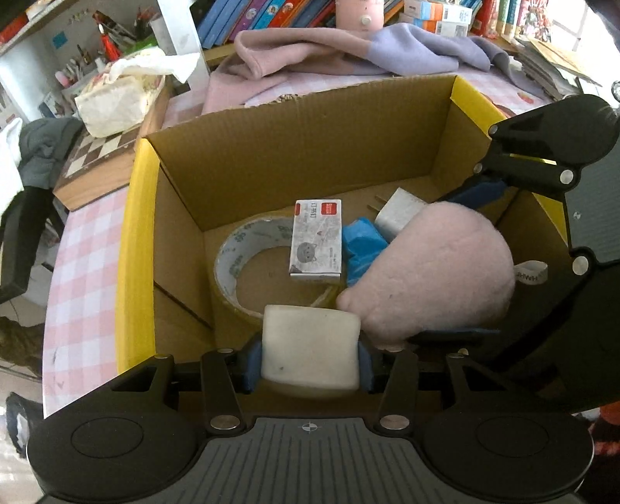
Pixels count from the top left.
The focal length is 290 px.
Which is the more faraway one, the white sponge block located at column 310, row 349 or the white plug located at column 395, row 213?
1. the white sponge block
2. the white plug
2

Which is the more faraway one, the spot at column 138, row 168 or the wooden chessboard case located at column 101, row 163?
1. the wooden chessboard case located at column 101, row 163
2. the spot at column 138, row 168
1

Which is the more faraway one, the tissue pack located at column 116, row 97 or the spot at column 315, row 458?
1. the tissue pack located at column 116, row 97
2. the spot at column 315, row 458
1

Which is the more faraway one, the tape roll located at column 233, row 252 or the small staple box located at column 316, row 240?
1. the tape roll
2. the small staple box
1

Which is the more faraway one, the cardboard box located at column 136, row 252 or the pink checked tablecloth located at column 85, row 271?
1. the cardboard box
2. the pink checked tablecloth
2

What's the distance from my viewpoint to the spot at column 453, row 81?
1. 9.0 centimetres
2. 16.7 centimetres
2

